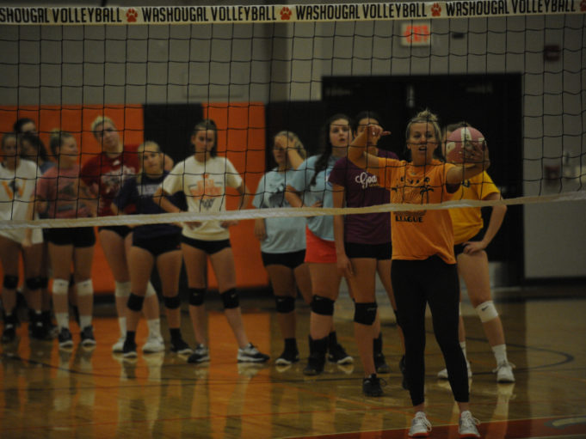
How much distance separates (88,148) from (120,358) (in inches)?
364

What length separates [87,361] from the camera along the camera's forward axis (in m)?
14.1

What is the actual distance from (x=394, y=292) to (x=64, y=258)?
7.18 m

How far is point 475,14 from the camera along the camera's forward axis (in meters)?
9.51

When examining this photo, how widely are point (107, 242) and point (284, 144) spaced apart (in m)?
2.28

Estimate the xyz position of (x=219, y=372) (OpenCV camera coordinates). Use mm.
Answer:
(-531, 1113, 12778)

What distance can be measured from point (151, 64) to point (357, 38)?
279cm

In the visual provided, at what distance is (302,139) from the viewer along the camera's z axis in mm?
22251

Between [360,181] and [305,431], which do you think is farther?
[360,181]

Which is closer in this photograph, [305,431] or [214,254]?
[305,431]

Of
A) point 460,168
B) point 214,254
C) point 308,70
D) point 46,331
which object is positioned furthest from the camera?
point 308,70

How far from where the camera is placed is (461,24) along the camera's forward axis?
75.5 feet

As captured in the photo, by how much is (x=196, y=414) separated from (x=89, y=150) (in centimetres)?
1368

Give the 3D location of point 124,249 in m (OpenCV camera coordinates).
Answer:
(-1.40, 0.25, 14.59)

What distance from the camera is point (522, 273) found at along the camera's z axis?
2496 centimetres

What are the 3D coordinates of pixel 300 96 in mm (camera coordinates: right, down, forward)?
(100, -1596, 22814)

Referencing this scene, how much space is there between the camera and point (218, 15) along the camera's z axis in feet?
31.8

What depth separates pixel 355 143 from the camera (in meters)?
8.75

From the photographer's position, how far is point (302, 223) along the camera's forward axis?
1331cm

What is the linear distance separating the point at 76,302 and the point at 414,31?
8.00m

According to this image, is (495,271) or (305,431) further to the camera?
(495,271)

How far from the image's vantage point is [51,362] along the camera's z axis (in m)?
14.0

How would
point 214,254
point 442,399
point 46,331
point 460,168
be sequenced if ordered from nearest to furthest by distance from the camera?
point 460,168
point 442,399
point 214,254
point 46,331
